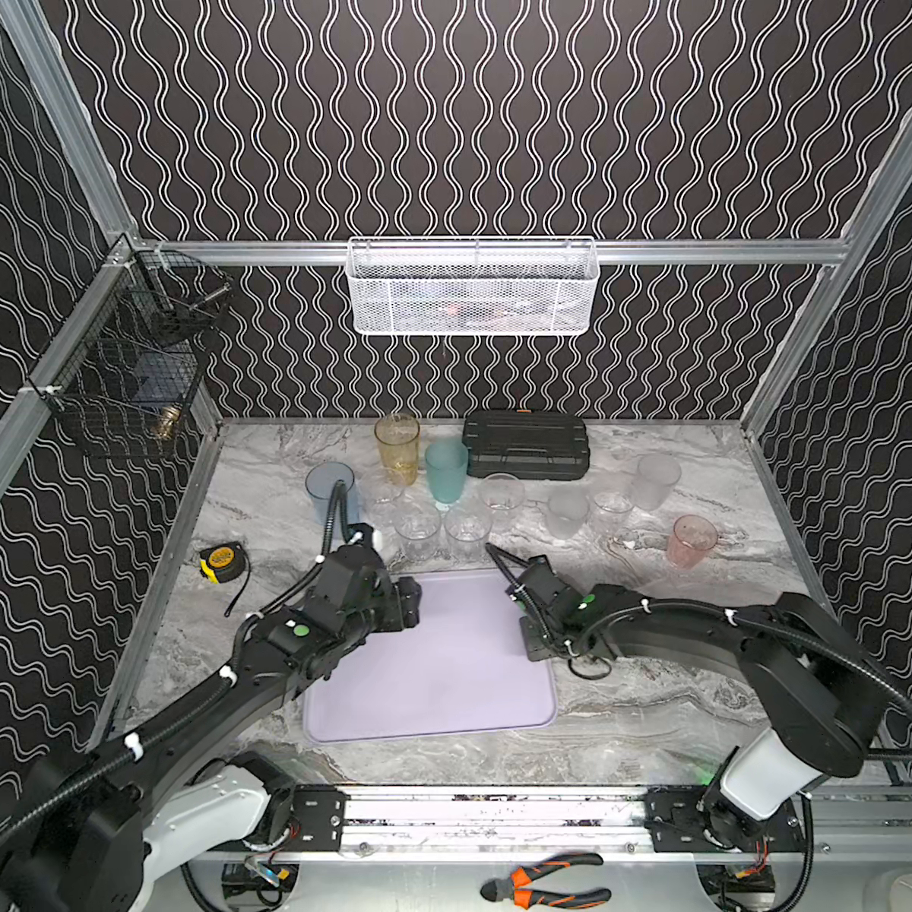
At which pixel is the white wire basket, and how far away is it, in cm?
(454, 286), 61.5 cm
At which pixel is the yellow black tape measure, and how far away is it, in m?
(220, 562), 0.978 m
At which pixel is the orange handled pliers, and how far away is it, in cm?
(516, 887), 70.1 cm
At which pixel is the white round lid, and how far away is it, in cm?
(902, 890), 71.4 cm
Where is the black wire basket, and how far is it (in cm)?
(125, 372), 95.2 cm
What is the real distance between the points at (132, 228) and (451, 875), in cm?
106.7
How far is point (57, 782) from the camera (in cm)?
41.3
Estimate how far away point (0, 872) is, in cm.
41.9
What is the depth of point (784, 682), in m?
0.458
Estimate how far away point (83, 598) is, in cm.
83.7
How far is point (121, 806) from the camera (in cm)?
40.8
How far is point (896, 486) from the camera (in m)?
0.845
